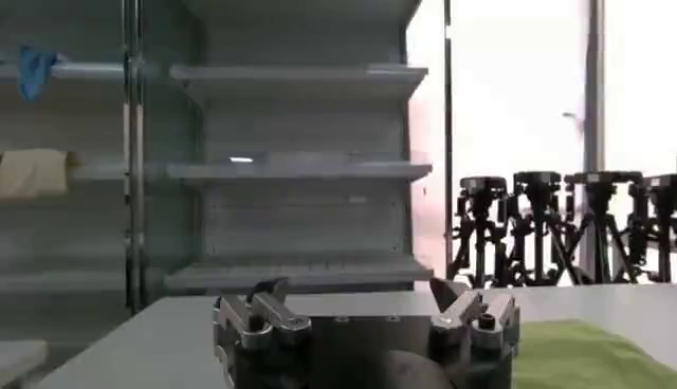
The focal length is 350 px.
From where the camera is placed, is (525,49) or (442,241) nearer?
(442,241)

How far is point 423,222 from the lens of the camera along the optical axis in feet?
5.27

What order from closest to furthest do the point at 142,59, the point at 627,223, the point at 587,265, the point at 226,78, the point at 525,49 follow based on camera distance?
the point at 142,59 → the point at 226,78 → the point at 627,223 → the point at 587,265 → the point at 525,49

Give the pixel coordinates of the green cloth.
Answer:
(592, 354)

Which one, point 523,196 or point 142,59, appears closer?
point 142,59

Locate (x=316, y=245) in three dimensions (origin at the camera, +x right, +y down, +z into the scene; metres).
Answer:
(-0.098, 0.201, 1.504)

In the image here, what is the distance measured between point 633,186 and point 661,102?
101.2 centimetres

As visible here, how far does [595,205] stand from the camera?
1.43 metres

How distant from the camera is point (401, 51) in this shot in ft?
5.18

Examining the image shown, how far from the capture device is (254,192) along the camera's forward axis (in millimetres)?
1488

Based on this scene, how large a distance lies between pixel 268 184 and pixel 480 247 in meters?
0.89

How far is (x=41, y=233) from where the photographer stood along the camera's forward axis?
55.88 inches

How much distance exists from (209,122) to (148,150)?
47.8cm

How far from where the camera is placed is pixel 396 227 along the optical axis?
1.53m

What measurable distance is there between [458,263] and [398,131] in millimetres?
636

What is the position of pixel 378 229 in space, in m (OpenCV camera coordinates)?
(0.168, 0.135, 1.528)

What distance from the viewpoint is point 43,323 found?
54.49 inches

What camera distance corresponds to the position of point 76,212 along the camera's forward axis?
1.43 metres
